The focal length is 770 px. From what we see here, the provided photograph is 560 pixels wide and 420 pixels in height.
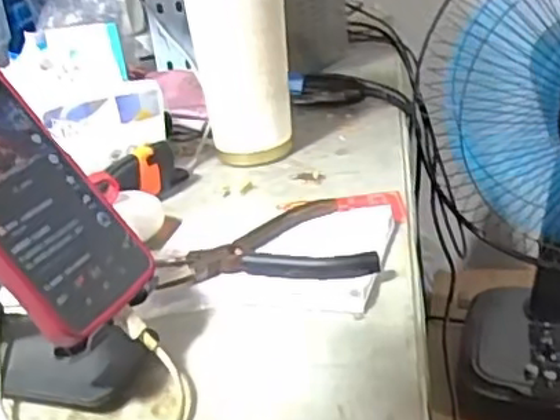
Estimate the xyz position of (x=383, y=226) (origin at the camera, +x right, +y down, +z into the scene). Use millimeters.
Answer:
(67, 11, 503)

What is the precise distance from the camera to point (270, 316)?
428 mm

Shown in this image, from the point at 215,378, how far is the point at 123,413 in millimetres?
48

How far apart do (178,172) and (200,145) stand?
0.255 feet

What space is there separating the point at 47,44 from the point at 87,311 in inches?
18.47

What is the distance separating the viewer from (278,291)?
1.468ft

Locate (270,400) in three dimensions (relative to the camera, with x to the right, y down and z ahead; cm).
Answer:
(-0.5, 8.9, 36.4)

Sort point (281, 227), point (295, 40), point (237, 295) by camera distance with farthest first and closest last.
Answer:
point (295, 40) → point (281, 227) → point (237, 295)

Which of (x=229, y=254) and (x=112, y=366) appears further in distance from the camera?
(x=229, y=254)

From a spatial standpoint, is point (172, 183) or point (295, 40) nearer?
point (172, 183)

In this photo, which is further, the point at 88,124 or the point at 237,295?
the point at 88,124

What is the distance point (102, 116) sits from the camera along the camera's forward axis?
591 millimetres

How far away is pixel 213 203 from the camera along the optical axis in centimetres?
58.9

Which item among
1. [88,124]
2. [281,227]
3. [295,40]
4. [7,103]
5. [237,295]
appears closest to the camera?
[7,103]

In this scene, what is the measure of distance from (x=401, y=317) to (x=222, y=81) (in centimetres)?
29.2

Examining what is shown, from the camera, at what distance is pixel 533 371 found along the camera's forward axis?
2.646 ft

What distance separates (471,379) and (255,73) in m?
0.403

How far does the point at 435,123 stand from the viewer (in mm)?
812

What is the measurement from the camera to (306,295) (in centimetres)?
43.7

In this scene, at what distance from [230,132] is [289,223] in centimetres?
16.7

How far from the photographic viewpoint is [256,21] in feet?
1.962

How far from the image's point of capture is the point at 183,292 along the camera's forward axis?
1.477 ft

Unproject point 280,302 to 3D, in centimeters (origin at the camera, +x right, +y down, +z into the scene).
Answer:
(0.0, 5.2, 43.8)
